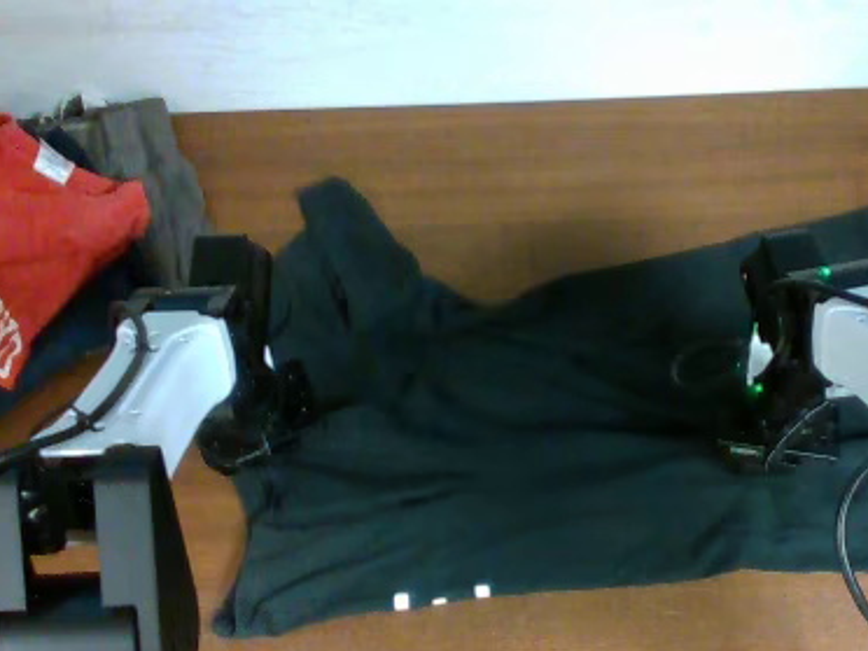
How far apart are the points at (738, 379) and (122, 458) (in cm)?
52.2
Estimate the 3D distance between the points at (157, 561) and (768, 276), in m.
0.501
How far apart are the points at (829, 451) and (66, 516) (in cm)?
57.1
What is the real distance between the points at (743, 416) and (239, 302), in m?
0.403
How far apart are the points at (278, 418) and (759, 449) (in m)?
0.383
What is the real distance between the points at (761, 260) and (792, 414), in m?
0.120
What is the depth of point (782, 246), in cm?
79.7
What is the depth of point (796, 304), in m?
0.724
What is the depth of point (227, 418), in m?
0.802
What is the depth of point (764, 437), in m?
0.850
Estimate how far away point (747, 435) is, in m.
0.855
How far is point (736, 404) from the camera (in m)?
0.868
